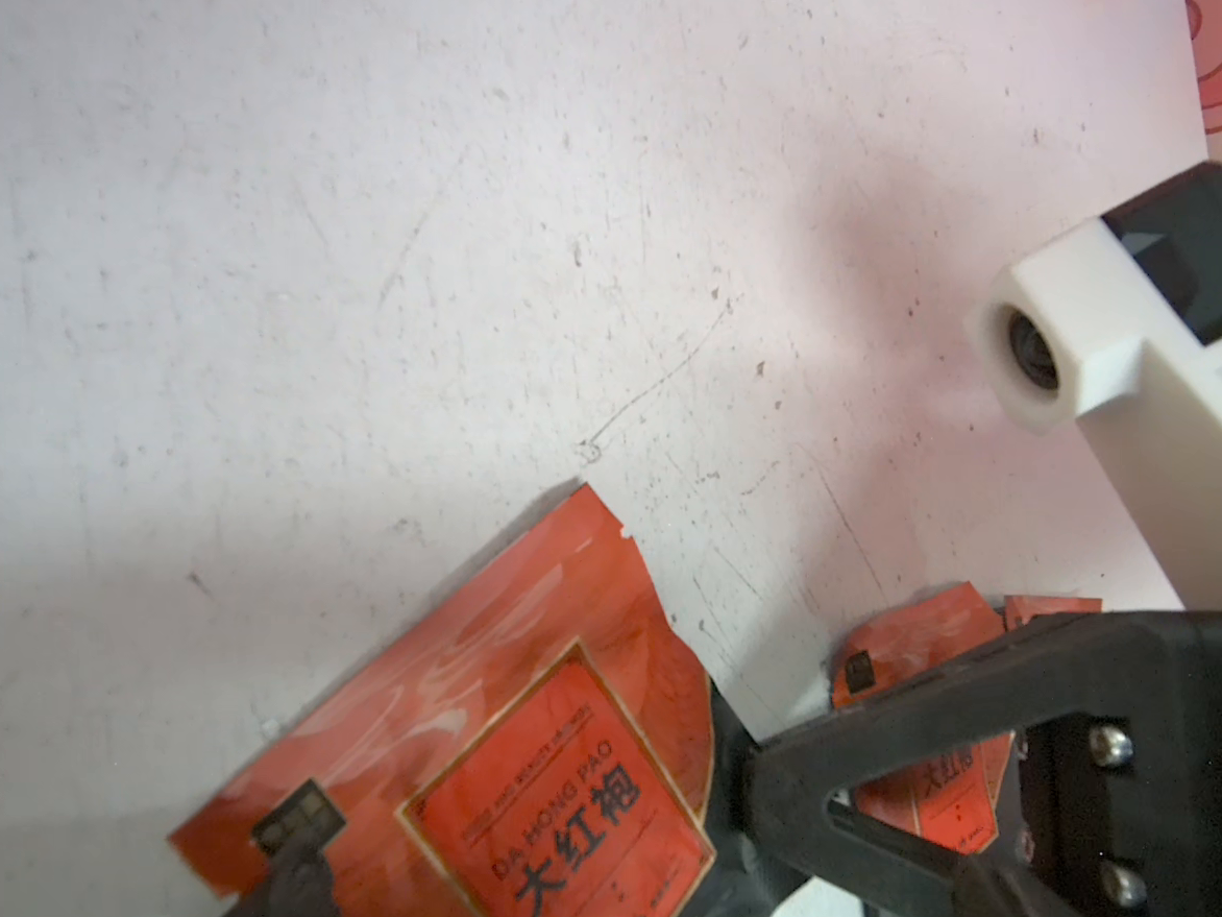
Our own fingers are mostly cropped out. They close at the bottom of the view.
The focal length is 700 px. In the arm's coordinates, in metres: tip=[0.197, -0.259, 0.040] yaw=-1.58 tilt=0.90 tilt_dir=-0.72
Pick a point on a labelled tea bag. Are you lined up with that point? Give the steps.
Labelled tea bag: at (560, 859)
Spot straight below the gripper: (544, 847)
Gap right in the picture ≈ 0.003 m
Gap up in the picture ≈ -0.002 m
Picture right, in the arm's axes = (cos(yaw), sin(yaw)) = (cos(-1.58), sin(-1.58)) = (-0.009, -1.000)
Picture up, in the arm's axes = (-sin(yaw), cos(yaw)) = (1.000, -0.009)
Move = gap right × picture right + gap up × picture up = 0.003 × (-0.009, -1.000) + (-0.002) × (1.000, -0.009) = (-0.002, -0.003) m
Target = tip + move = (0.197, -0.259) + (-0.002, -0.003) = (0.195, -0.262) m
Length of the move = √((-0.002)² + (-0.003)²) = 0.004 m
Lined up (within 0.02 m)? 0.004 < 0.02, so yes
